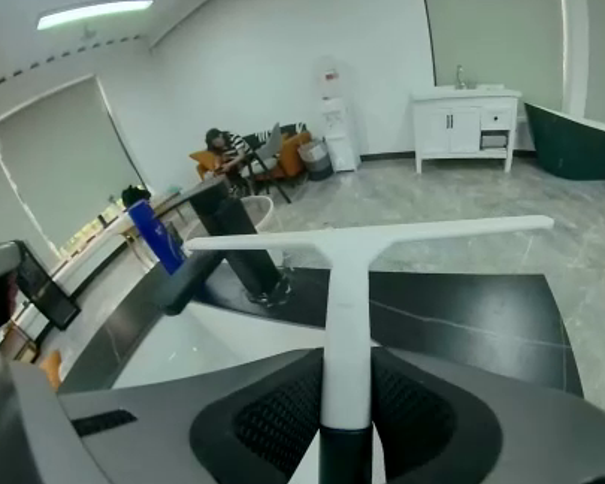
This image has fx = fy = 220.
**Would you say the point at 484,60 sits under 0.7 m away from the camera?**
No.

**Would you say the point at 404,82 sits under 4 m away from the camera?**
Yes.

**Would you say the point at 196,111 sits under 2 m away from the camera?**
No.

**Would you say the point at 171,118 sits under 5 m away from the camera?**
Yes.

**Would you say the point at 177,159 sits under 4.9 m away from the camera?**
Yes.

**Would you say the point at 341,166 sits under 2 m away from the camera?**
No.

